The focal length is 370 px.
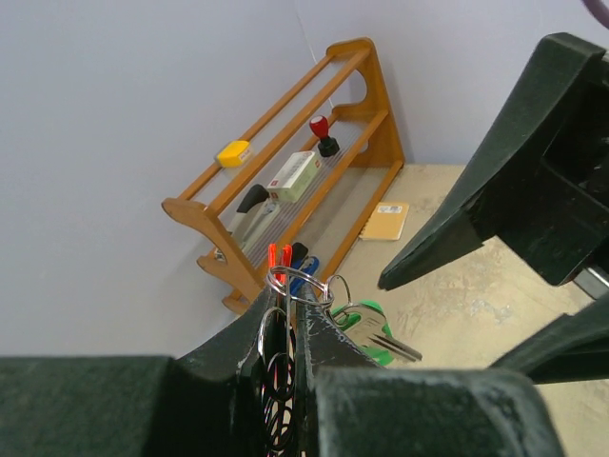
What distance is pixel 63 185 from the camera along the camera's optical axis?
522mm

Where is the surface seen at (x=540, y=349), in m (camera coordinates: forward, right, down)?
(0.126, 0.079, 0.041)

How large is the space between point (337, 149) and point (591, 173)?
0.615 meters

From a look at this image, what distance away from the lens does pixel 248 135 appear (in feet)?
2.011

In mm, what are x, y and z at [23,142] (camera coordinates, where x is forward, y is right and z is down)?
(480, -376, -117)

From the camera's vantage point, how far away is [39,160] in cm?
49.6

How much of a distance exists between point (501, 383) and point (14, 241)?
2.010ft

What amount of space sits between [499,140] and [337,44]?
2.216 ft

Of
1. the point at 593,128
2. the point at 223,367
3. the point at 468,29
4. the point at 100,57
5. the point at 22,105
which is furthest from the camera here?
the point at 468,29

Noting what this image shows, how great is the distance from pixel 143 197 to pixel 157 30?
0.269 metres

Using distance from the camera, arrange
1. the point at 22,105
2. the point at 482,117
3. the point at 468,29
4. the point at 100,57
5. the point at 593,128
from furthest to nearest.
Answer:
the point at 482,117 → the point at 468,29 → the point at 100,57 → the point at 22,105 → the point at 593,128

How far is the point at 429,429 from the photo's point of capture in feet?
0.097

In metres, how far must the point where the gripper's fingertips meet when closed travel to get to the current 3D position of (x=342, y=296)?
0.541

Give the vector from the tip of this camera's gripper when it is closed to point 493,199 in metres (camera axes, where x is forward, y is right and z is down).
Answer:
(0.015, 0.090, -0.039)

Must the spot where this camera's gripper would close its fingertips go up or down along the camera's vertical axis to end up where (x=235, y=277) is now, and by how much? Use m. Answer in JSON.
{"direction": "down", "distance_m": 0.047}

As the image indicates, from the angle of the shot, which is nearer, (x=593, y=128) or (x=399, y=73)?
(x=593, y=128)

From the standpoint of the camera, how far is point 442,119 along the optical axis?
2.656ft

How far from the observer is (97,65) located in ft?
1.750

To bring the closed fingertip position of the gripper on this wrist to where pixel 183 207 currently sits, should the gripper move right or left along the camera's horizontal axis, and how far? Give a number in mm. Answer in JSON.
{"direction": "left", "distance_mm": 159}

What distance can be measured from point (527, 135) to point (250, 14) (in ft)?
2.387

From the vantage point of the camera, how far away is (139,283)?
62.5 cm

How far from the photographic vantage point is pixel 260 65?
0.758 meters

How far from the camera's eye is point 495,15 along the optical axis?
0.617m

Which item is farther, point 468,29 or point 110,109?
point 468,29

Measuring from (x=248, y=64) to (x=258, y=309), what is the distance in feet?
2.385

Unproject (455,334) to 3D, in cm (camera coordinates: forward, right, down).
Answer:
(54.4, 21.6, 15.2)

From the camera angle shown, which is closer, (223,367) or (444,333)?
(223,367)
